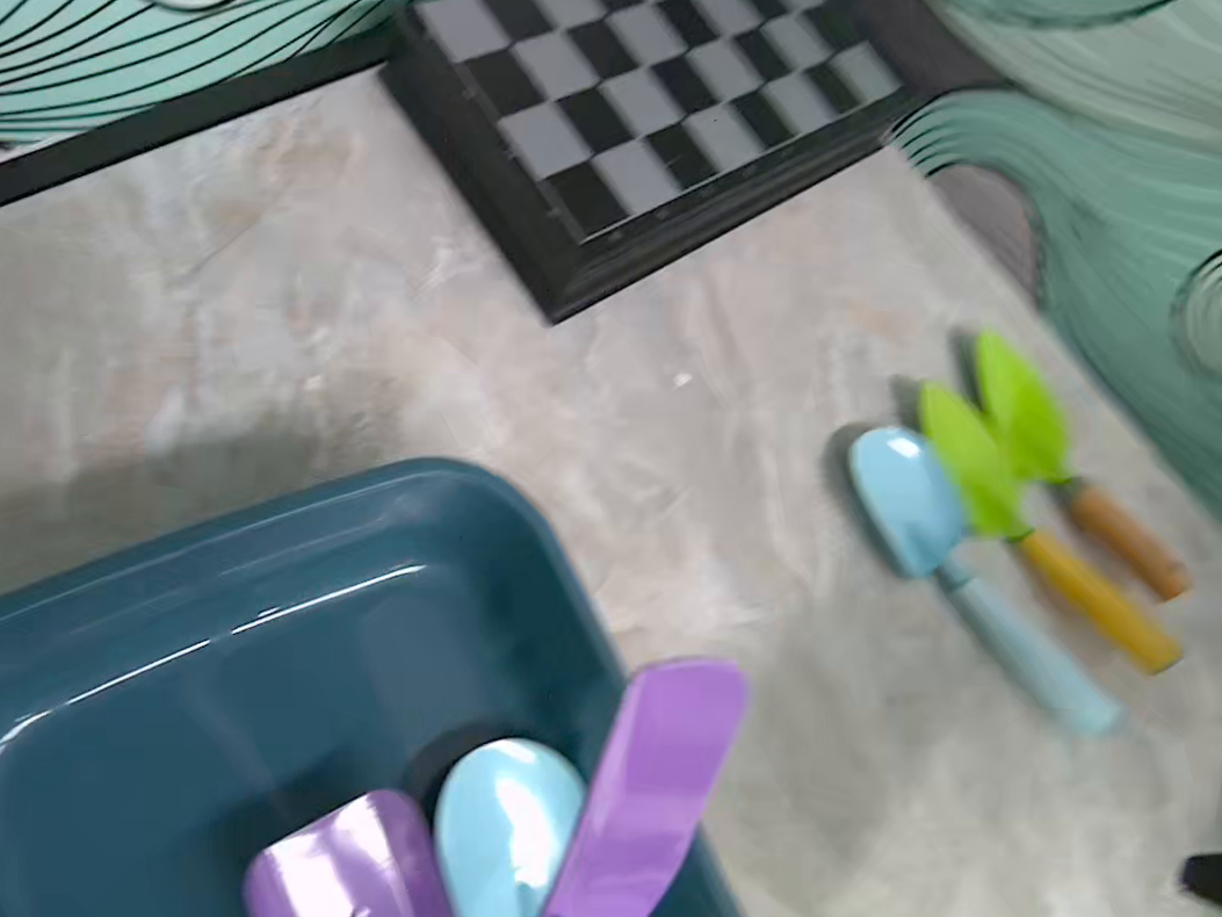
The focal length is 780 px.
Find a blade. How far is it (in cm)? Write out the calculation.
Position in the image: (1014, 394)
Opposite edges: (985, 334), (1055, 480)
Apparent span = sqrt((1055 - 985)^2 + (480 - 334)^2) = 162 px
True span: about 10.2 cm
Depth = focal length * true span / apparent span = 780 * 10.2 / 162 = 49.1 cm
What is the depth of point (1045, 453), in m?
0.517
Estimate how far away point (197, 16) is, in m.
0.382
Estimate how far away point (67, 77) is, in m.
0.361
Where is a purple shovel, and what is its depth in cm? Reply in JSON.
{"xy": [681, 708], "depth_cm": 11.1}
